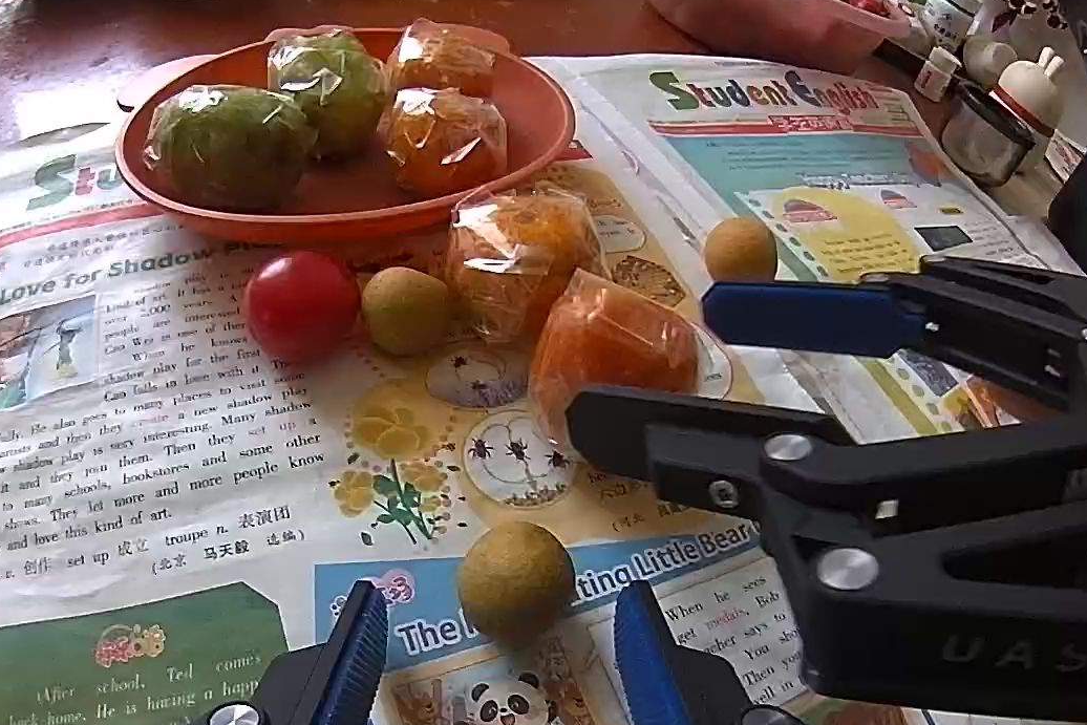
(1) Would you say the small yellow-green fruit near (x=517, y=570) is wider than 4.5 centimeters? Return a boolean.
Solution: False
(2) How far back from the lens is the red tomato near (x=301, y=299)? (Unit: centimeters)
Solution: About 14.5 centimeters
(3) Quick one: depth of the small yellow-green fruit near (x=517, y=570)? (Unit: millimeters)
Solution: About 120 millimeters
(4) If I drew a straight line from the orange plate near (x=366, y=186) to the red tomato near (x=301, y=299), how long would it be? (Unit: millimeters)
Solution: About 72 millimeters
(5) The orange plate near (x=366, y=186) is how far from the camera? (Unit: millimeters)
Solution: About 197 millimeters
